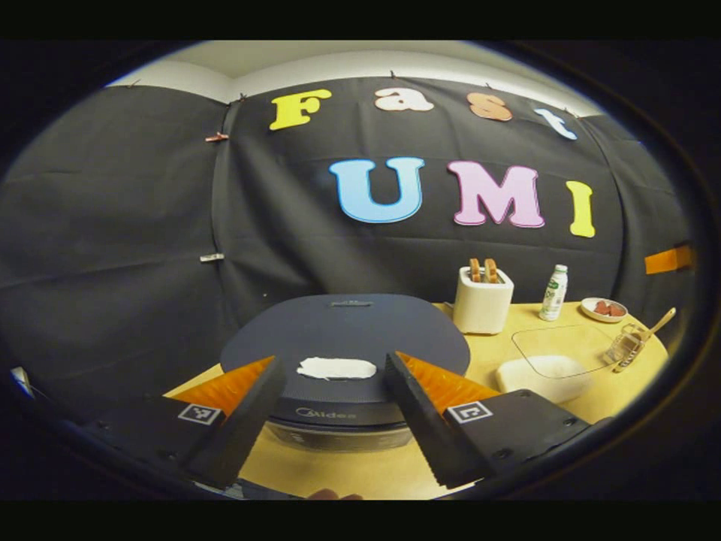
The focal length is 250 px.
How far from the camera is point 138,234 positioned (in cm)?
55.6

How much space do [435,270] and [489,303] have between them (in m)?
0.331

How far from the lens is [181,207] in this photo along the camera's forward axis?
70.3 cm

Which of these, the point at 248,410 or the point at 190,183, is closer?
the point at 248,410

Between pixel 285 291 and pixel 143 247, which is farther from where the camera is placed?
pixel 285 291

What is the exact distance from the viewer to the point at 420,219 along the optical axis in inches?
30.72

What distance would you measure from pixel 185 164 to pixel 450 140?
3.330 ft

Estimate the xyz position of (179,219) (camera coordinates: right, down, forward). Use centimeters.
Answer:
(-68.5, -22.9, 70.3)

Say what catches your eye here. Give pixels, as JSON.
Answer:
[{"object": "tilted chopstick holder", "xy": [626, 347]}]

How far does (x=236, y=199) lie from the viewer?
2.785 ft

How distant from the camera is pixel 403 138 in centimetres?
71.4

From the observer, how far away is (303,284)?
914mm

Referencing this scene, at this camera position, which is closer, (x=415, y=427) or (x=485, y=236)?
(x=415, y=427)

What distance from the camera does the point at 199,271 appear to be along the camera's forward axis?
0.812 metres

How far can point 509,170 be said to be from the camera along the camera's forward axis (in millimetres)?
687

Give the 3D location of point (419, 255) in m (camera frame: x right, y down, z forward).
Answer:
(0.207, -0.058, 0.817)

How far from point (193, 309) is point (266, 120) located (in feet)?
3.088

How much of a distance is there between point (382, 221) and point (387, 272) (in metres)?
0.206
